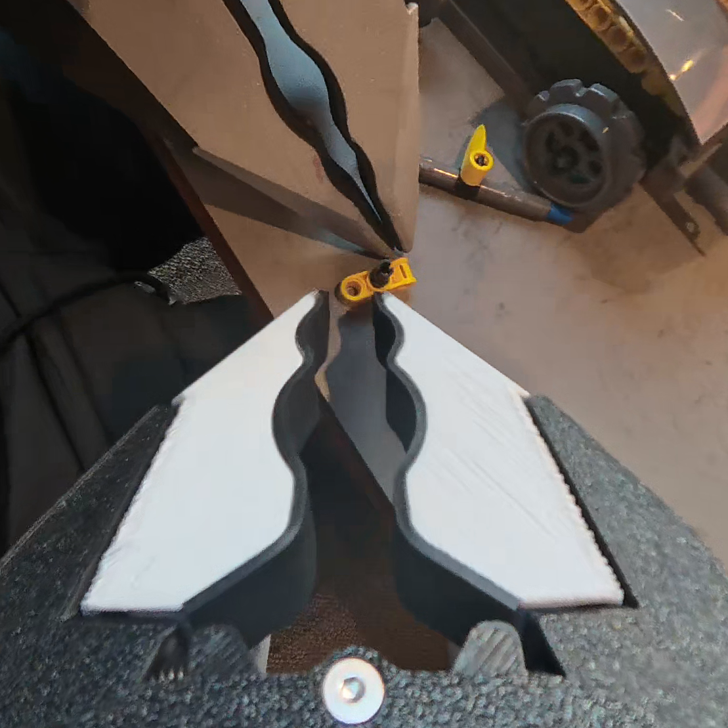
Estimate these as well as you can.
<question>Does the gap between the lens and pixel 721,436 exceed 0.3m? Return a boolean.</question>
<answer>false</answer>
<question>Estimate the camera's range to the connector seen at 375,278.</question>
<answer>0.152m</answer>
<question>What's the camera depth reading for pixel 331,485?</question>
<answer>0.157m</answer>
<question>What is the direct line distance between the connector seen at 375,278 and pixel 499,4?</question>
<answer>0.096m</answer>
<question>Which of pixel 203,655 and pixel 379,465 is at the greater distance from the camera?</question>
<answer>pixel 379,465</answer>
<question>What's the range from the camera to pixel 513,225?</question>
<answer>0.174m</answer>
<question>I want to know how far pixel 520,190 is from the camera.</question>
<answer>0.169m</answer>
